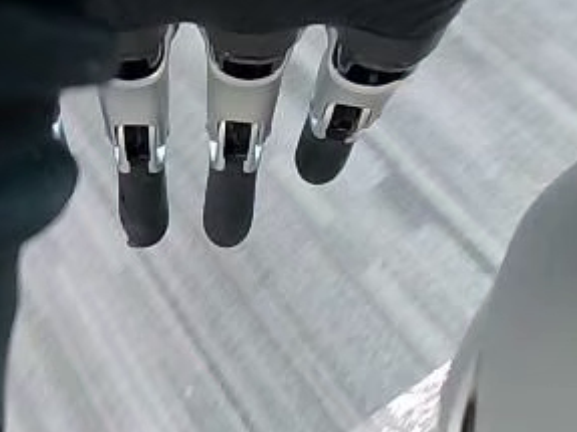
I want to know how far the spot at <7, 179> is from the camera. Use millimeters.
61 millimeters
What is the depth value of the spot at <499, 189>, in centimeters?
57.6 centimeters
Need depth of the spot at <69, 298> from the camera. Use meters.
0.688 meters
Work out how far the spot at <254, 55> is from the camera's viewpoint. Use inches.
4.1 inches
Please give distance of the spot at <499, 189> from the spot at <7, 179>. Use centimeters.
55.6 centimeters
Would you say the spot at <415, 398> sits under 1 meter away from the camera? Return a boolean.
true
